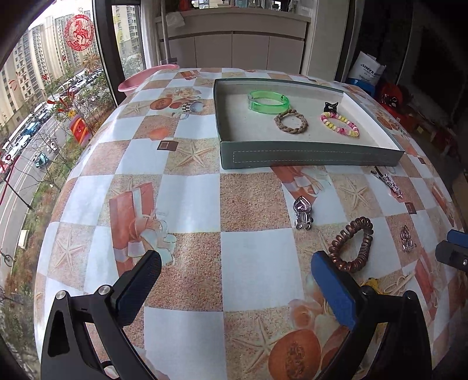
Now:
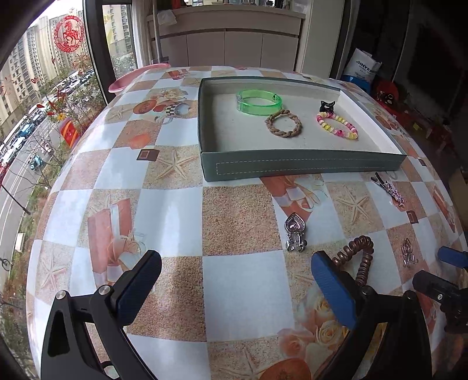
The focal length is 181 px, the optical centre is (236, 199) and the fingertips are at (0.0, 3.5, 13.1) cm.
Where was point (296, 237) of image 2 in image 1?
[303, 216]
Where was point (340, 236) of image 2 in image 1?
[342, 219]
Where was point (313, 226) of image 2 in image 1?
[318, 208]
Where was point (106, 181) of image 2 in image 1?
[128, 168]
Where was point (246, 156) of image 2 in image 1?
[259, 146]
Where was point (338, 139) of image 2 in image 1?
[341, 136]
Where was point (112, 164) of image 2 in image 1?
[133, 152]
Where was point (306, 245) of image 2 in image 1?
[313, 224]
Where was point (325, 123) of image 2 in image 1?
[329, 122]
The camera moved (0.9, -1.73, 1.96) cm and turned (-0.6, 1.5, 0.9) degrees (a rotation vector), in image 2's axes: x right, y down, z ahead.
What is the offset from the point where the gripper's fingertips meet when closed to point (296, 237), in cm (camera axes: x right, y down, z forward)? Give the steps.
Match in image 1: (303, 216)
Lens distortion: too large to triangulate
Depth by eye ~ 13.7 cm
Right of the camera ~ 4.8 cm
Down from the camera ~ 3.0 cm
From the fingertips = (right, down, depth) - fingertips = (4.8, 3.0, 13.7) - (0.0, 3.5, 13.1) = (4.8, -0.5, 0.6) cm
Would closing now pinch that exact spot? maybe
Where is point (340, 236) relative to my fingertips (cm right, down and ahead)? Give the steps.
Match in image 1: (342, 219)
Lens distortion: too large to triangulate
Depth by eye ~ 14.3 cm
Right of the camera ~ 9.6 cm
Down from the camera ~ 3.3 cm
From the fingertips = (right, down, depth) - fingertips = (9.6, 3.3, 14.3) - (0.0, 3.5, 13.1) = (9.6, -0.2, 1.2) cm
Would closing now pinch that exact spot? no
